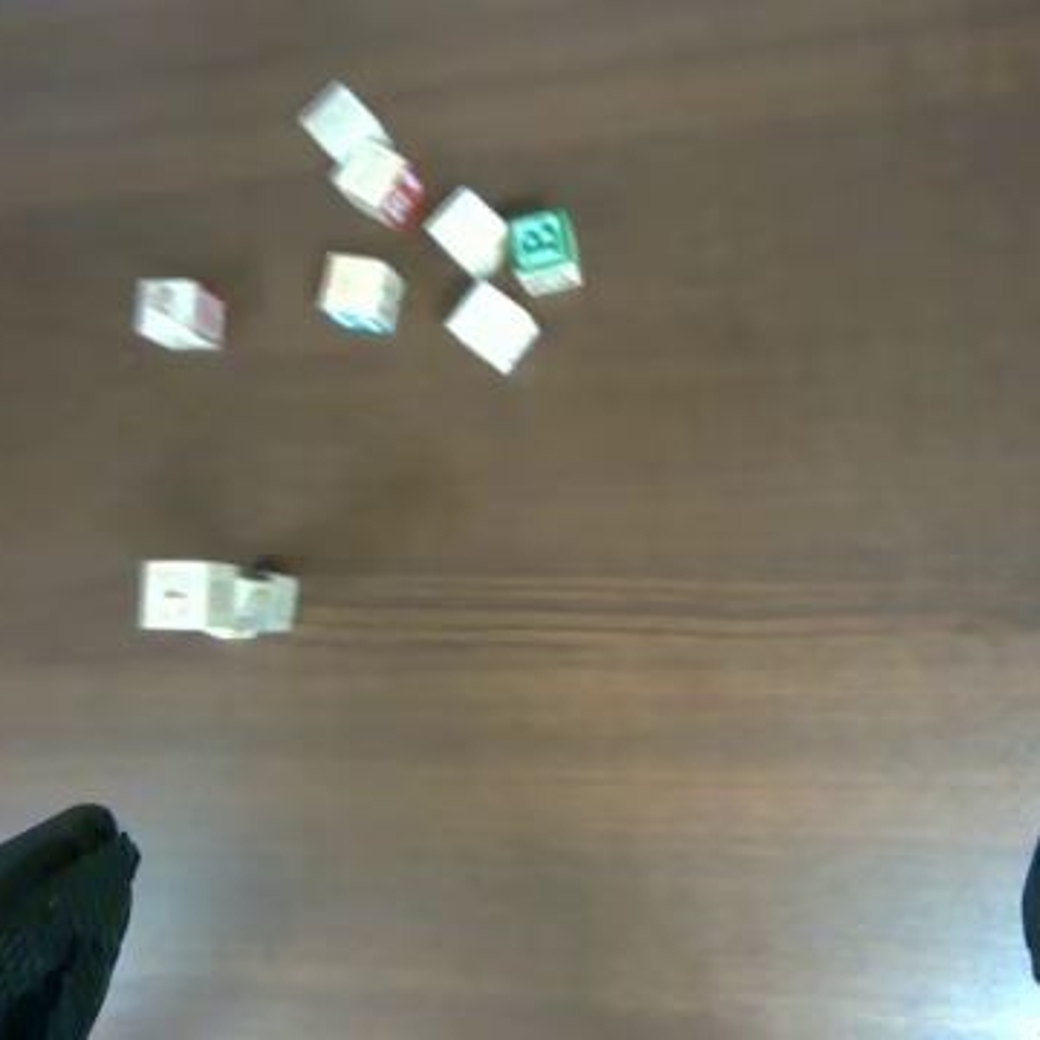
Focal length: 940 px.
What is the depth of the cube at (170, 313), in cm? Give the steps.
Real size ≈ 4.4 cm
Edge pixels: (137, 313), (223, 313)
Apparent size = 223 - 137 = 86 px
Depth = focal length · real size / apparent size = 940 · 4.4 / 86 = 48.1 cm
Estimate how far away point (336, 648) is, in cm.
49.8
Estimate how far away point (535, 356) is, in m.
0.50
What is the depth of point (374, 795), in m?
0.49
